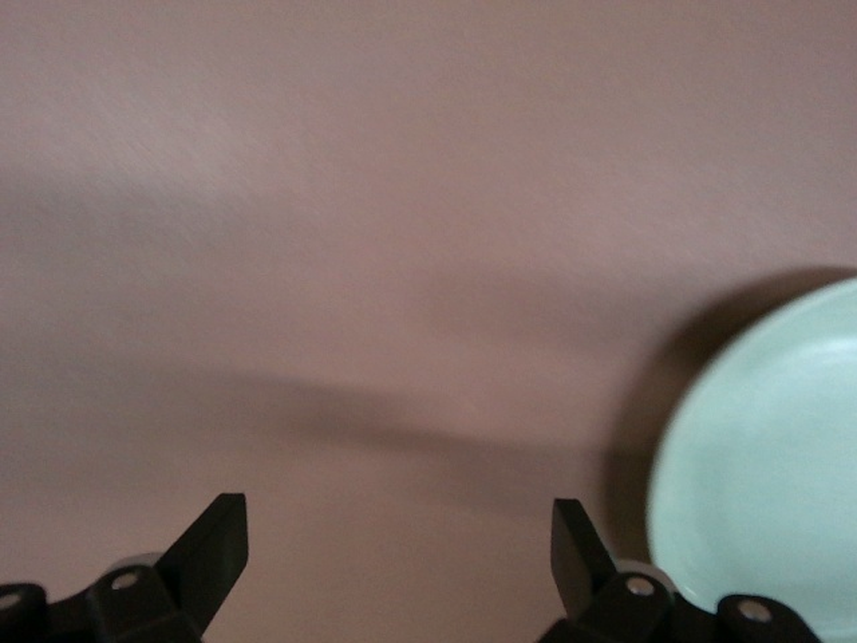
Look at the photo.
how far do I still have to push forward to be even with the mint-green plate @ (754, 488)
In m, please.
0.069 meters
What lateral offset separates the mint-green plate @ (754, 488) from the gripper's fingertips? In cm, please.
Right: 15.7 centimeters
